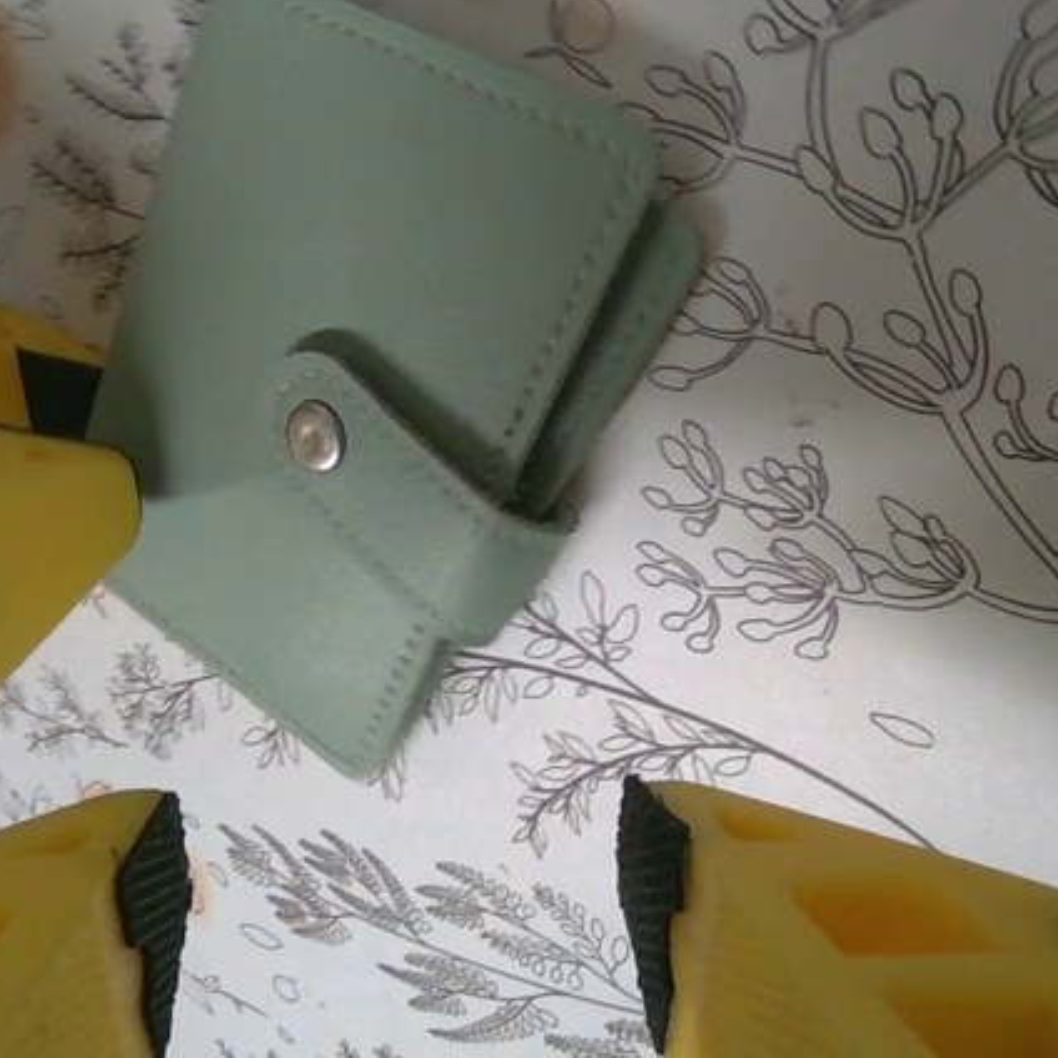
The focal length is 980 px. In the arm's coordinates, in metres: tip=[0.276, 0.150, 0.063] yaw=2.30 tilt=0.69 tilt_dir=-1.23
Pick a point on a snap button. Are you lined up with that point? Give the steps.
Snap button: pixel (315, 432)
Spot straight below the gripper: (628, 654)
Gap right in the image ≈ -0.038 m
Gap up in the image ≈ 0.030 m
Image right, in the arm's axes = (cos(yaw), sin(yaw)) = (cos(2.30), sin(2.30)) = (-0.666, 0.746)
Image up, in the arm's axes = (-sin(yaw), cos(yaw)) = (-0.746, -0.666)
Move = gap right × image right + gap up × image up = -0.038 × (-0.666, 0.746) + 0.030 × (-0.746, -0.666) = (0.003, -0.048) m
Target = tip + move = (0.276, 0.150) + (0.003, -0.048) = (0.279, 0.102) m
Length of the move = √(0.003² + (-0.048)²) = 0.048 m
Lined up (within 0.02 m)? 0.048 ≥ 0.02, so no
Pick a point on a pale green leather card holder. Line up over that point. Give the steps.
Pale green leather card holder: pixel (410, 278)
Spot straight below the gripper: (628, 654)
Gap right in the image ≈ -0.024 m
Gap up in the image ≈ 0.051 m
Image right, in the arm's axes = (cos(yaw), sin(yaw)) = (cos(2.30), sin(2.30)) = (-0.666, 0.746)
Image up, in the arm's axes = (-sin(yaw), cos(yaw)) = (-0.746, -0.666)
Move = gap right × image right + gap up × image up = -0.024 × (-0.666, 0.746) + 0.051 × (-0.746, -0.666) = (-0.022, -0.052) m
Target = tip + move = (0.276, 0.150) + (-0.022, -0.052) = (0.254, 0.098) m
Length of the move = √((-0.022)² + (-0.052)²) = 0.056 m
Lined up before moving (within 0.02 m)? 0.056 ≥ 0.02, so no
